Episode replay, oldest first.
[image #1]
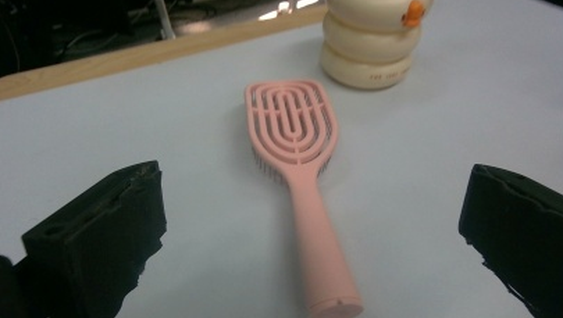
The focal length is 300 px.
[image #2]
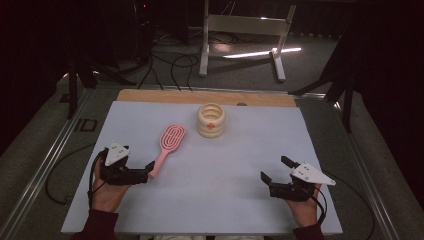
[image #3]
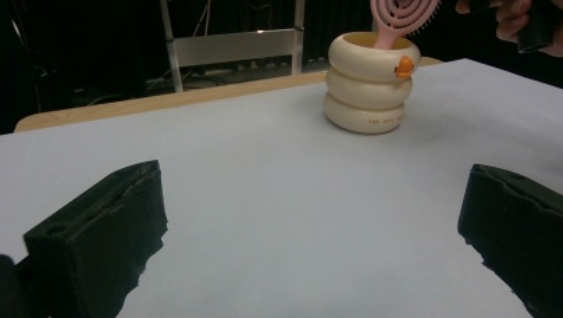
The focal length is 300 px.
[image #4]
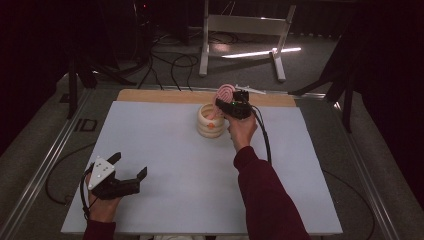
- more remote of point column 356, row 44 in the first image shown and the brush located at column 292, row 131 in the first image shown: point column 356, row 44 in the first image shown
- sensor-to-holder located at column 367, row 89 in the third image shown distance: 32.8 centimeters
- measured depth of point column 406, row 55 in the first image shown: 30.7 centimeters
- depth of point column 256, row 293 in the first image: 19.0 centimeters
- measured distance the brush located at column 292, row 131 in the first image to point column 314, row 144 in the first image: 2.5 centimeters
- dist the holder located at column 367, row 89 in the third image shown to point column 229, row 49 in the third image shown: 157.0 centimeters
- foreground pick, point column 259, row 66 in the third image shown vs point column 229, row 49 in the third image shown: point column 229, row 49 in the third image shown
